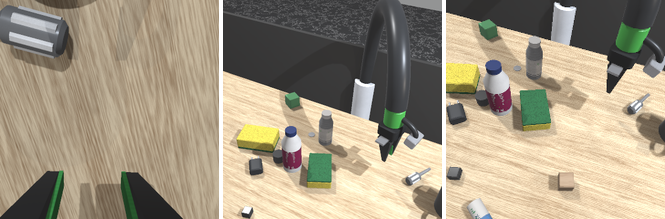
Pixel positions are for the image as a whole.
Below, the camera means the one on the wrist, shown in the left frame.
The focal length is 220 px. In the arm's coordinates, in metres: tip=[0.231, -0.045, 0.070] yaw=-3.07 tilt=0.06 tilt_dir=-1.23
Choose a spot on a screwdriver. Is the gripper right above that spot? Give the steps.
Screwdriver: pixel (17, 26)
Spot straight below the gripper: (94, 131)
Error right in the picture ≈ -0.048 m
Error up in the picture ≈ 0.075 m
Picture right, in the arm's axes = (cos(yaw), sin(yaw)) = (cos(-3.07), sin(-3.07)) = (-0.997, -0.072)
Picture up, in the arm's axes = (-sin(yaw), cos(yaw)) = (0.072, -0.997)
Move = error right * picture right + error up * picture up = -0.048 * (-0.997, -0.072) + 0.075 * (0.072, -0.997) = (0.053, -0.071) m
Target = tip + move = (0.231, -0.045) + (0.053, -0.071) = (0.284, -0.116) m
Distance to move = sqrt(0.053^2 + (-0.071)^2) = 0.089 m
Lined up (within 0.02 m)? 0.089 >= 0.02, so no
